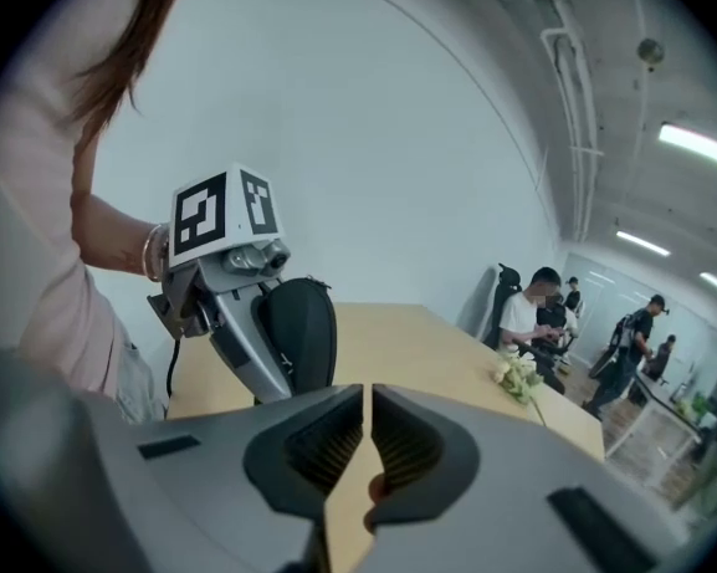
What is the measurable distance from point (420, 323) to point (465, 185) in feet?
2.672

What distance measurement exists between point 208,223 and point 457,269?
1265 mm

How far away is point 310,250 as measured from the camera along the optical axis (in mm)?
656

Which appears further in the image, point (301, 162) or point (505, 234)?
point (505, 234)

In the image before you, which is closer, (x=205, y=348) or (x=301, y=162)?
(x=205, y=348)

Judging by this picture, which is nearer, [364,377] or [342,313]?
[364,377]

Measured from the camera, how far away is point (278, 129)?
0.460m

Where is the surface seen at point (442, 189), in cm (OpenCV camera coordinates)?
(41.9, -49.1, 83.1)

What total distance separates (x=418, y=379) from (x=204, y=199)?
0.495 meters

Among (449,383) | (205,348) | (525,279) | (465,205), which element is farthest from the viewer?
(525,279)

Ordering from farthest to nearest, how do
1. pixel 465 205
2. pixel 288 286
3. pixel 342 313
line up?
pixel 465 205, pixel 342 313, pixel 288 286

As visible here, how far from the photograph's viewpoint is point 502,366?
1.442 feet

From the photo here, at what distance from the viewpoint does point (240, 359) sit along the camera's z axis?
0.113 metres

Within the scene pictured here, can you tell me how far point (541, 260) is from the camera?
2.249 meters

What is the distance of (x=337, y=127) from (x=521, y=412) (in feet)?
3.343

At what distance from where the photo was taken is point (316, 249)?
0.666m

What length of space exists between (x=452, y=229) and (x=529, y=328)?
103.2 cm

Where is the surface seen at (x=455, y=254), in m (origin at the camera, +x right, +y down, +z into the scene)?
(0.591, -0.201, 1.055)

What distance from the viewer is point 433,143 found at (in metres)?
0.706

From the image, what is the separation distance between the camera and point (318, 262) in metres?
0.689

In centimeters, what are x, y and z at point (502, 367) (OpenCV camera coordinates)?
(42.2, 23.8, 43.7)

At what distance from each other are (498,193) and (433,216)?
0.737m

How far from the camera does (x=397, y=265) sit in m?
0.871
